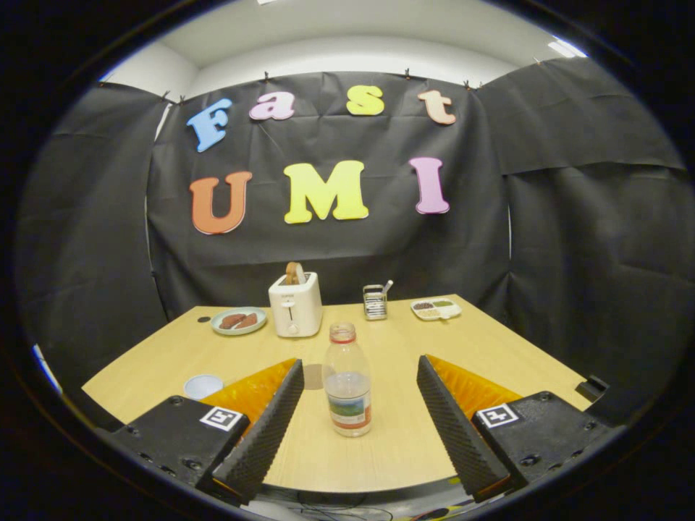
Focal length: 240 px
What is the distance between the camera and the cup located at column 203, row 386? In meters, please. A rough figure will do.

0.28 m

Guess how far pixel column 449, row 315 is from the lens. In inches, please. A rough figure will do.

26 in

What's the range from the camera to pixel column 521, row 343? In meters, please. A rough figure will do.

0.45 m

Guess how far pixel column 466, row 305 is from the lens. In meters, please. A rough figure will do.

0.75 m

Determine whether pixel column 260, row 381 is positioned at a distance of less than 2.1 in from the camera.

No

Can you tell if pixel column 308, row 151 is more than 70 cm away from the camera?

Yes

